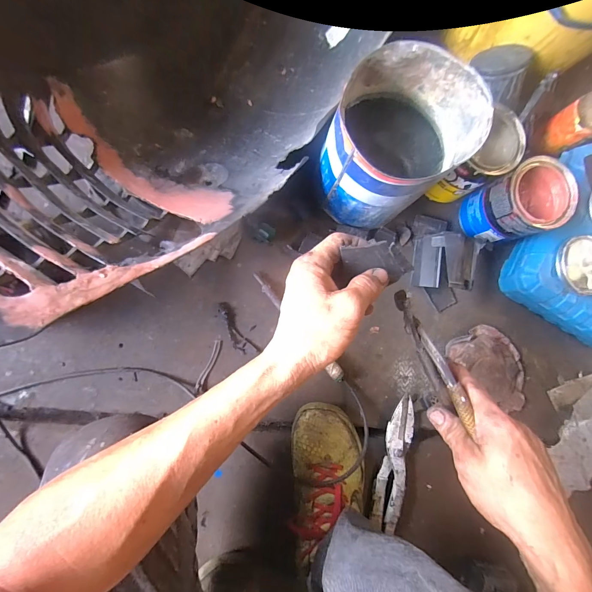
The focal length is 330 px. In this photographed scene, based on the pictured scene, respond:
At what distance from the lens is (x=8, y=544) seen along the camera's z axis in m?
0.19

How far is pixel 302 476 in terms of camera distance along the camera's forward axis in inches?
18.16

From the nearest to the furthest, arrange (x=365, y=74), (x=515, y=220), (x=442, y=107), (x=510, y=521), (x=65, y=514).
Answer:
(x=65, y=514) → (x=510, y=521) → (x=365, y=74) → (x=442, y=107) → (x=515, y=220)

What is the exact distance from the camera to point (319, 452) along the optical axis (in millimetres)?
470

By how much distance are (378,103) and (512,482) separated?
48.8cm

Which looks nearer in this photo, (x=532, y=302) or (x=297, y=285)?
(x=297, y=285)

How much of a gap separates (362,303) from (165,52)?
49.3 centimetres

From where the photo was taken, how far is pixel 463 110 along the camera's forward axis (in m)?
0.41

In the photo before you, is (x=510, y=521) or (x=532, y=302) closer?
(x=510, y=521)

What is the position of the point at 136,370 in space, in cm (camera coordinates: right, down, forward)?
(-23.6, 11.1, 48.8)

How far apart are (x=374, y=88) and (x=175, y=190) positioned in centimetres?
28.9

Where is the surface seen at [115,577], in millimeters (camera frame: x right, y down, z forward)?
(-119, 185, 216)

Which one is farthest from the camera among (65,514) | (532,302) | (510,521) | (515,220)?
(532,302)

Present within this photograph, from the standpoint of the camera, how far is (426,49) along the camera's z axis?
0.37 m

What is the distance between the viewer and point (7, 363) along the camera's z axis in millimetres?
461

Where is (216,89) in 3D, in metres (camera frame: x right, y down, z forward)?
(-0.126, -0.329, 0.525)

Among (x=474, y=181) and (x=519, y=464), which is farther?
(x=474, y=181)

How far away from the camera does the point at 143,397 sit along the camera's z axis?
48.7cm

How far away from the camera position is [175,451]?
218 mm

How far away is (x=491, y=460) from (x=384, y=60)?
0.41 metres

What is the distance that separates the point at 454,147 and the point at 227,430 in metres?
0.44

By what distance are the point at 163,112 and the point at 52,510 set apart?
0.50 m

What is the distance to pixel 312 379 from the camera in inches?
20.44
